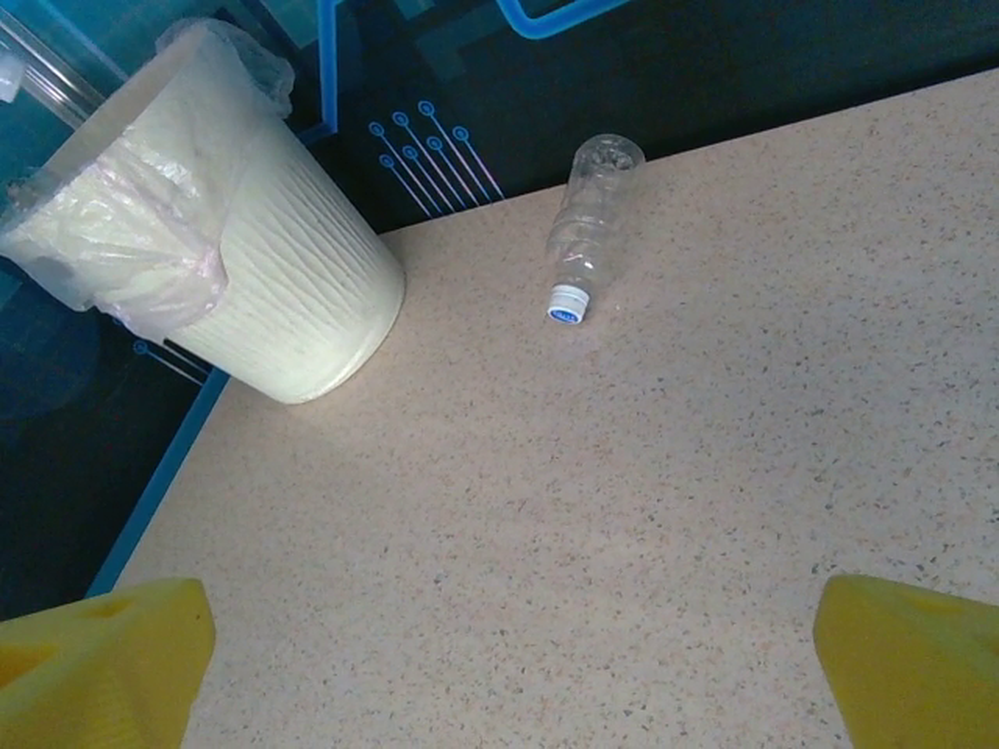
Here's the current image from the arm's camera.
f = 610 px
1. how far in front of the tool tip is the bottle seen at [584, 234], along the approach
About 432 millimeters
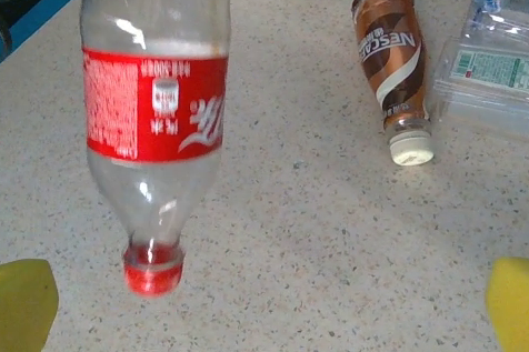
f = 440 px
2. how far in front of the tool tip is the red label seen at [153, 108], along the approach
About 85 millimeters
